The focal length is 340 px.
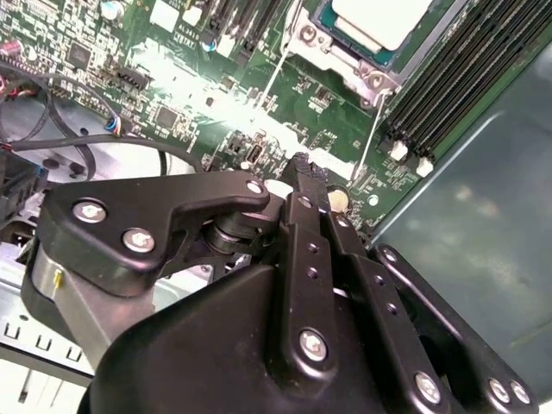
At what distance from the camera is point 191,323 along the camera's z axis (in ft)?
0.204

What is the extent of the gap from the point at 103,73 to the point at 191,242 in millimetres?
155

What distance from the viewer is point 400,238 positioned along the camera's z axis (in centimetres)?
23.0

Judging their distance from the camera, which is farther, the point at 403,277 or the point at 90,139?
the point at 90,139

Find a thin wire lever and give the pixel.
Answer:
(369, 139)

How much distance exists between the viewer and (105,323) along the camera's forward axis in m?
0.063

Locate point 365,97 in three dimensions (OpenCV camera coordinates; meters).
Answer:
(0.051, -0.061, 0.191)

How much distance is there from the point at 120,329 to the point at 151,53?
0.581ft

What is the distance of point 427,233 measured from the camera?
232 mm

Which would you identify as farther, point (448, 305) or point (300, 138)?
point (300, 138)

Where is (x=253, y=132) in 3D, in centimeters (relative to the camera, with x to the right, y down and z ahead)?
(-1.4, -4.6, 21.7)

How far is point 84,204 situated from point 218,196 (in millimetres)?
37

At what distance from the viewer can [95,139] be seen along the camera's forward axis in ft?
0.684

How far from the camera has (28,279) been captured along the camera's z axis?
77 mm

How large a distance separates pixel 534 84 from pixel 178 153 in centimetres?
20.5

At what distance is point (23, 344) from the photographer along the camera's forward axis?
0.682 ft

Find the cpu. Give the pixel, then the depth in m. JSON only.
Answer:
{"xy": [379, 19], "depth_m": 0.174}

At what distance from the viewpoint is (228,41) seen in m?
0.174

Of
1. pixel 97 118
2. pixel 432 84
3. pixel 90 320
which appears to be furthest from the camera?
pixel 97 118
